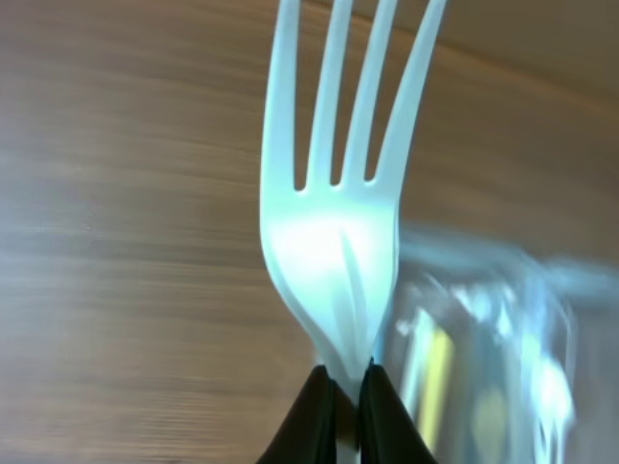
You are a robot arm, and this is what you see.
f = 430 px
the point at <399, 268> camera depth (inches): 14.0
the point at <396, 43> to the point at <272, 80> straight line (inches): 4.7
the point at <396, 43> distance from viewpoint (inches): 15.0
Euclidean distance the point at <139, 206> to the point at <399, 268> (inches): 8.1
depth reading for the point at <227, 349> (inches): 12.8
